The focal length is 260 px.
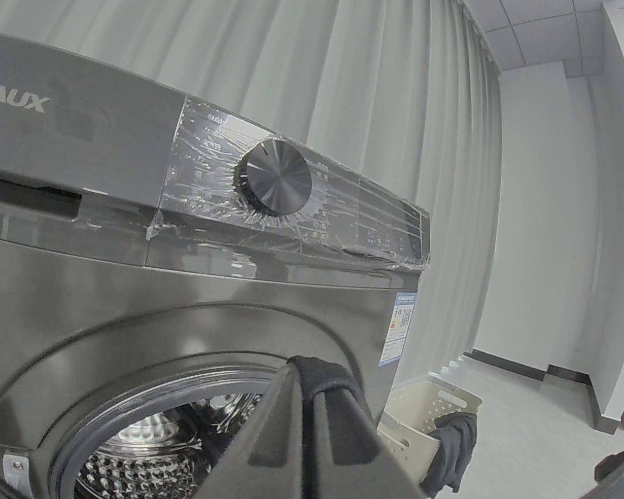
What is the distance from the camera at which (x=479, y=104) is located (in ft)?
5.380

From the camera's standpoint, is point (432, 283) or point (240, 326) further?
point (432, 283)

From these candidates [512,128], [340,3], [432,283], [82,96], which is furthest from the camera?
[512,128]

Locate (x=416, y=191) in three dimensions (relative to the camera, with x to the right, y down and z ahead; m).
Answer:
(0.464, -0.252, 1.108)

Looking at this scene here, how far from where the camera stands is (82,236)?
0.413 feet

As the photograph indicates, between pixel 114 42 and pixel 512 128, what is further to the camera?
pixel 512 128

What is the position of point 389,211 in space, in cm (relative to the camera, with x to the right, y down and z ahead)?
(9.7, -4.6, 32.0)

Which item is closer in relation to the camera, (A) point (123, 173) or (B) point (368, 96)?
(A) point (123, 173)

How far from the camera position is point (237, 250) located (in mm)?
193

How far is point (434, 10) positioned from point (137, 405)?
2063 mm

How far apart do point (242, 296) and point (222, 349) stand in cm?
5.3

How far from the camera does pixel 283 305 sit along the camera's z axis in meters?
0.234

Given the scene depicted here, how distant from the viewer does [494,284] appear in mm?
2109

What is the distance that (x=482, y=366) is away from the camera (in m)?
2.013

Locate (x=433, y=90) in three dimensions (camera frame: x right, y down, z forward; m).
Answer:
(0.639, -0.809, 1.147)

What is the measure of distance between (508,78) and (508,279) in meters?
2.051

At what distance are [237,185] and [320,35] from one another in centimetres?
83.9

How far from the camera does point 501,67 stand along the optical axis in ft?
6.645

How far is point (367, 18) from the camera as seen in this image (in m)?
0.817

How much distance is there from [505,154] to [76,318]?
2957 mm

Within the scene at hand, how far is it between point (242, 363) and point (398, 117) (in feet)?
3.492

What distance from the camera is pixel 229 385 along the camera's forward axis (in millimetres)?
216

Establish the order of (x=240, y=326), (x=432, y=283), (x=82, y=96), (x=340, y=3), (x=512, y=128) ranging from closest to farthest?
(x=82, y=96) < (x=240, y=326) < (x=340, y=3) < (x=432, y=283) < (x=512, y=128)
